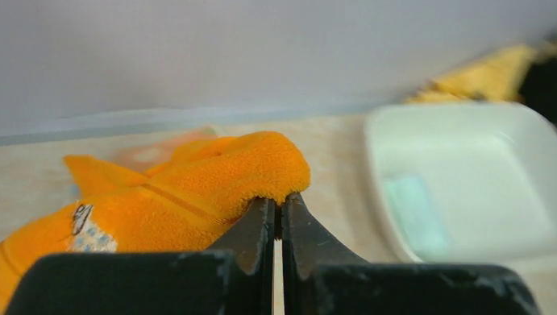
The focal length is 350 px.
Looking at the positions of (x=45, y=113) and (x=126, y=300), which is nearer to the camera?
(x=126, y=300)

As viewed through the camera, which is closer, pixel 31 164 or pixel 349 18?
pixel 349 18

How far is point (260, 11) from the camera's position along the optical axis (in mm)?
460

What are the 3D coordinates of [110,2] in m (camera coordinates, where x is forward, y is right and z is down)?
(0.406, -0.200, -0.184)

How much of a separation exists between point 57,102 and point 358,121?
512 millimetres

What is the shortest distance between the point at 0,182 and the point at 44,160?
6.4 cm

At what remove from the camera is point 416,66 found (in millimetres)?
637

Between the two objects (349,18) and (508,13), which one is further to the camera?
(508,13)

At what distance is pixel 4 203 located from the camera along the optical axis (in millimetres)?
501

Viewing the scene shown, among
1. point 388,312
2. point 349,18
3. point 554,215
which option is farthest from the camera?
point 554,215

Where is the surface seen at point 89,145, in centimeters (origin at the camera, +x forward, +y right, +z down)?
(56.7, -30.8, -2.0)

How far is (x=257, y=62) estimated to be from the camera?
1.791 ft

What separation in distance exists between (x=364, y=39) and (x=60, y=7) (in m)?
0.42

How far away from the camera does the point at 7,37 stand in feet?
1.38

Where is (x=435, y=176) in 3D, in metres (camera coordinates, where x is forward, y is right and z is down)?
(0.614, 0.278, 0.034)

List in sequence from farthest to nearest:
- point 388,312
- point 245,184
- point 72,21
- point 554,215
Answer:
point 554,215 → point 72,21 → point 245,184 → point 388,312

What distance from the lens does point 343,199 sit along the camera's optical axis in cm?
57.6

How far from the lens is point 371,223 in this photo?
56.0 cm

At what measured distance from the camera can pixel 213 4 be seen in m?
0.44

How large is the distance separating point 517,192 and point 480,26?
301 mm

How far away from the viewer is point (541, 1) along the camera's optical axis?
545mm

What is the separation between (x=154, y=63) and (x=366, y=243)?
0.42 meters

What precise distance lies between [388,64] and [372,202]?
246mm
